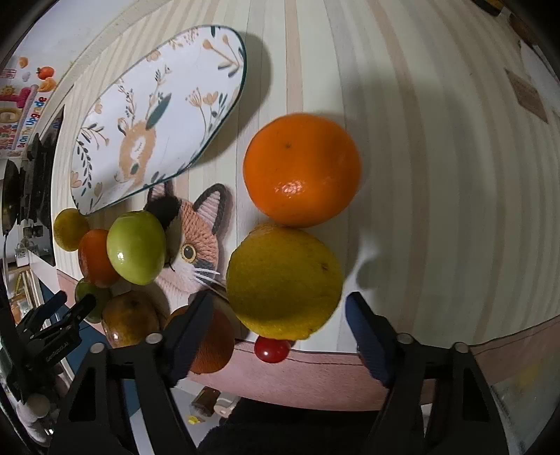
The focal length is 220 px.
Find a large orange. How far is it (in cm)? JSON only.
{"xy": [301, 168], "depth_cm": 9.3}
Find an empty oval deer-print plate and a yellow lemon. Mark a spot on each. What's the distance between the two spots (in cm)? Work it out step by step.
Empty oval deer-print plate: pixel (158, 116), depth ~ 15.8 cm
Yellow lemon: pixel (284, 280), depth ~ 9.5 cm
Offset across the image ~ 17.8 cm
Depth offset = 15.8 - 9.5 = 6.3 cm
Distance = sqrt(offset across the image**2 + depth offset**2) = sqrt(17.8**2 + 6.3**2) = 18.9 cm
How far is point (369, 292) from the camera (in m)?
0.137
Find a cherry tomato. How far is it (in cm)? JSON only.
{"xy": [271, 348], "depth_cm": 13.9}
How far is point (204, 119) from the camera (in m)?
0.144
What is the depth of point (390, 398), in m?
0.043
